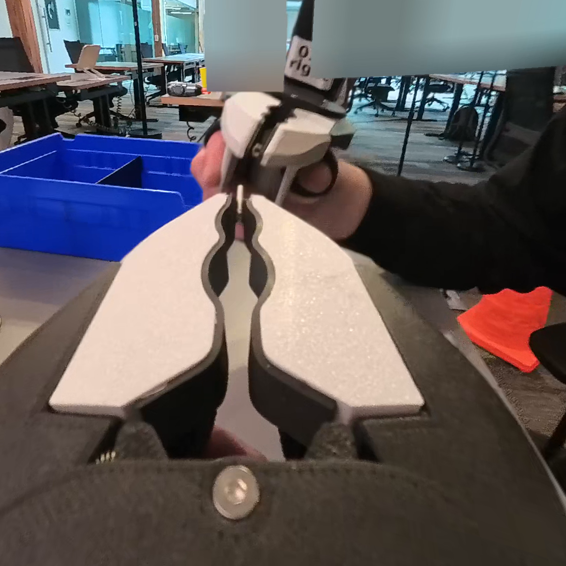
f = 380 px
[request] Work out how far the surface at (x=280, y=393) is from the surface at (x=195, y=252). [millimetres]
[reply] I'd say 42 millimetres.
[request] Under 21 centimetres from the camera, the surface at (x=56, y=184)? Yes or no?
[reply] no
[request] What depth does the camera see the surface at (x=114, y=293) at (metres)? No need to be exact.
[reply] That's 0.08 metres.
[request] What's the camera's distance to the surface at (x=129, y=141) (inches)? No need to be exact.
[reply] Roughly 21 inches.
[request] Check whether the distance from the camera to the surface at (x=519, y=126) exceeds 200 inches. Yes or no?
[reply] no
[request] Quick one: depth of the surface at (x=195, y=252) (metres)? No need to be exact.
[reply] Roughly 0.10 metres.
